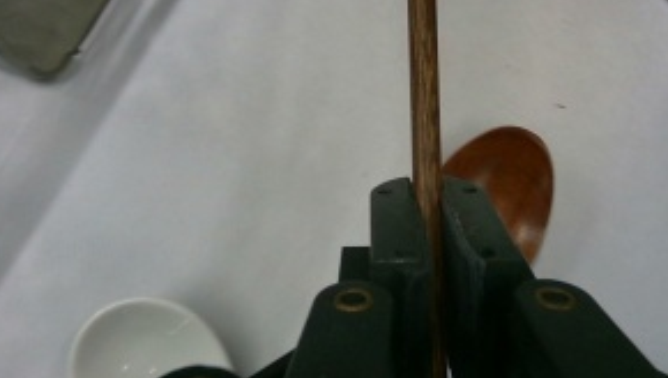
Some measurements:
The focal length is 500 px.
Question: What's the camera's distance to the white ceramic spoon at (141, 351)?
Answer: 15.9 cm.

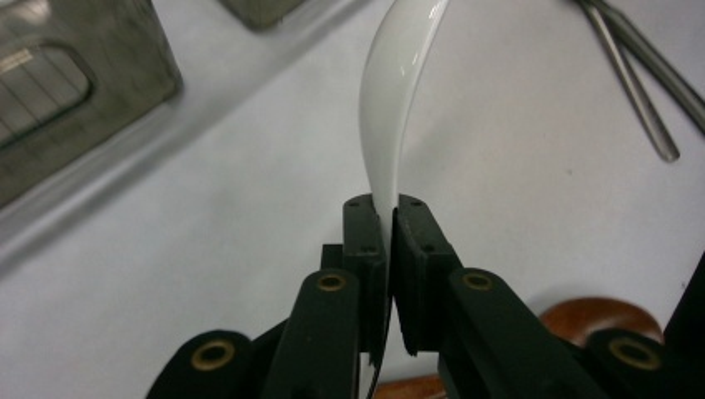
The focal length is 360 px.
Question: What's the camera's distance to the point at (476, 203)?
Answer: 19.0 cm.

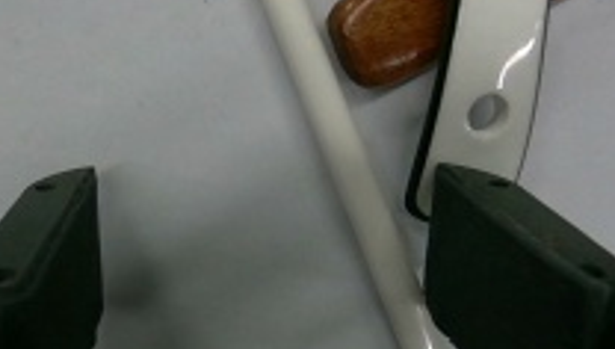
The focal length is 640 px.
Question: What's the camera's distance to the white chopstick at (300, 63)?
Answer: 10.8 cm.

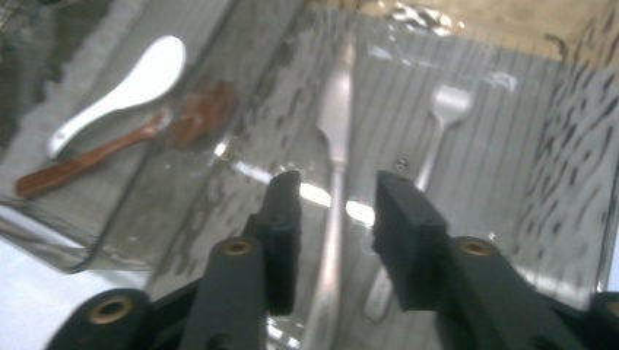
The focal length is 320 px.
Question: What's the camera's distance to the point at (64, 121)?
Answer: 25.5 cm.

